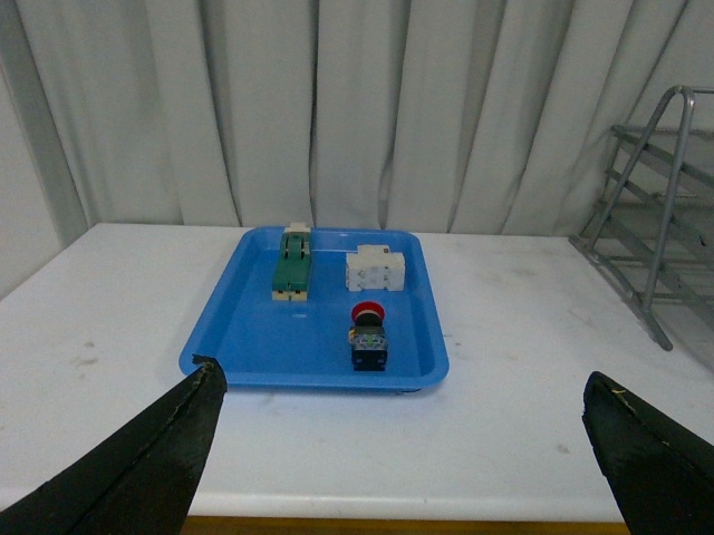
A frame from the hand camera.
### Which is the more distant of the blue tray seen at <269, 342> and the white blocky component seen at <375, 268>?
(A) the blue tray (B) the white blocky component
B

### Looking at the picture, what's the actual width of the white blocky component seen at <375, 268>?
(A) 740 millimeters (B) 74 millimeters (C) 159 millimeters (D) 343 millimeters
B

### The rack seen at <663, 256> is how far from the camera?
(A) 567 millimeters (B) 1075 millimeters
A

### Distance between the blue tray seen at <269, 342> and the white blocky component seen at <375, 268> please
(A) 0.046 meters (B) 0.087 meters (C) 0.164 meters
C

